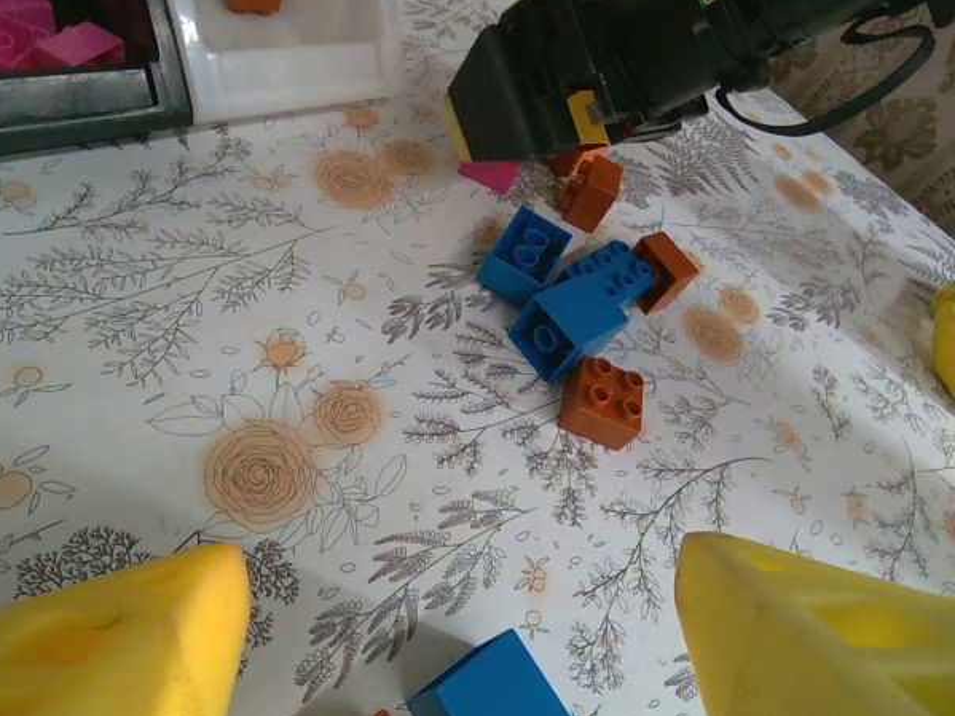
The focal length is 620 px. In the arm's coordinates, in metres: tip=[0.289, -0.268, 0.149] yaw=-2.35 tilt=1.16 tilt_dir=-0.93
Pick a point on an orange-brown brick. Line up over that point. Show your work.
Orange-brown brick: pixel (601, 401)
Where the gripper would land: (326, 711)
Offset right in the image ≈ 0.101 m
Offset up in the image ≈ 0.118 m
Image right, in the arm's axes = (cos(yaw), sin(yaw)) = (cos(-2.35), sin(-2.35)) = (-0.703, -0.711)
Image up, in the arm's axes = (-sin(yaw), cos(yaw)) = (0.711, -0.703)
Move = offset right · image right + offset up · image up = 0.101 · (-0.703, -0.711) + 0.118 · (0.711, -0.703) = (0.013, -0.155) m
New position = tip + move = (0.289, -0.268) + (0.013, -0.155) = (0.302, -0.423) m
Length of the move = √(0.013² + (-0.155)²) = 0.156 m
Lined up before the move (within 0.02 m)? 0.156 ≥ 0.02, so no
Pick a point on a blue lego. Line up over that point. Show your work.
Blue lego: pixel (520, 265)
Where the gripper would land: (326, 711)
Offset right in the image ≈ 0.068 m
Offset up in the image ≈ 0.191 m
Image right, in the arm's axes = (cos(yaw), sin(yaw)) = (cos(-2.35), sin(-2.35)) = (-0.703, -0.711)
Image up, in the arm's axes = (-sin(yaw), cos(yaw)) = (0.711, -0.703)
Move = offset right · image right + offset up · image up = 0.068 · (-0.703, -0.711) + 0.191 · (0.711, -0.703) = (0.088, -0.183) m
New position = tip + move = (0.289, -0.268) + (0.088, -0.183) = (0.377, -0.451) m
Length of the move = √(0.088² + (-0.183)²) = 0.203 m
Lined up before the move (within 0.02 m)? 0.203 ≥ 0.02, so no
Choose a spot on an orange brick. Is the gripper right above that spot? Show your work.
Orange brick: pixel (592, 193)
Where the gripper would land: (326, 711)
Offset right in the image ≈ 0.115 m
Offset up in the image ≈ 0.257 m
Image right, in the arm's axes = (cos(yaw), sin(yaw)) = (cos(-2.35), sin(-2.35)) = (-0.703, -0.711)
Image up, in the arm's axes = (-sin(yaw), cos(yaw)) = (0.711, -0.703)
Move = offset right · image right + offset up · image up = 0.115 · (-0.703, -0.711) + 0.257 · (0.711, -0.703) = (0.102, -0.262) m
New position = tip + move = (0.289, -0.268) + (0.102, -0.262) = (0.391, -0.530) m
Length of the move = √(0.102² + (-0.262)²) = 0.281 m
Lined up (within 0.02 m)? 0.281 ≥ 0.02, so no
